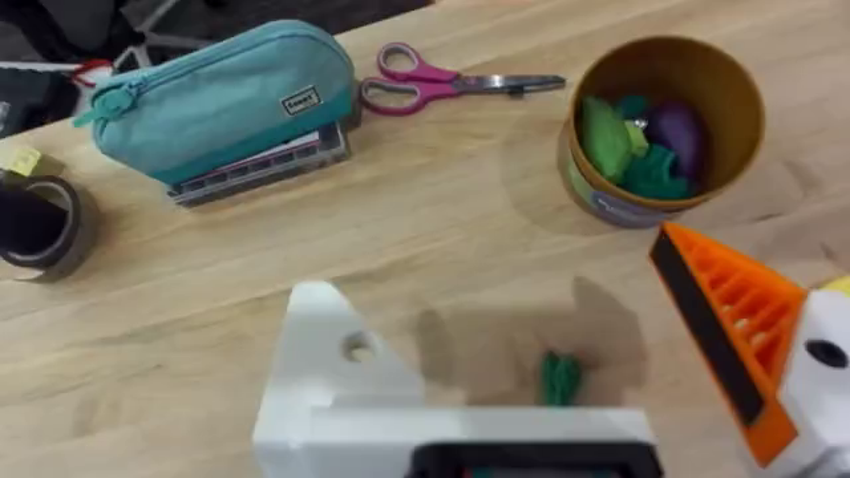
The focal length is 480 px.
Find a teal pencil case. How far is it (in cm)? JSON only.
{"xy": [218, 98], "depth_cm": 44.1}
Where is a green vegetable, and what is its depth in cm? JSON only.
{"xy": [561, 379], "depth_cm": 42.1}
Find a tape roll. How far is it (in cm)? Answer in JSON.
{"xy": [37, 227], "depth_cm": 51.2}
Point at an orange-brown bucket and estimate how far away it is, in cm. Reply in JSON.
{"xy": [664, 126], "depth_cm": 43.6}
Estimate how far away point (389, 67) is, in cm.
57.0
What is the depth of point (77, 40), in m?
1.314
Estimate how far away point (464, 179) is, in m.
0.508
